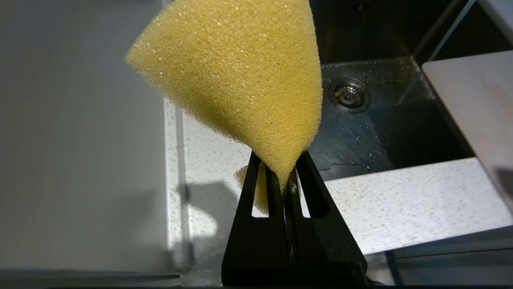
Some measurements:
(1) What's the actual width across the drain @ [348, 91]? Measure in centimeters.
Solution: 11.8 cm.
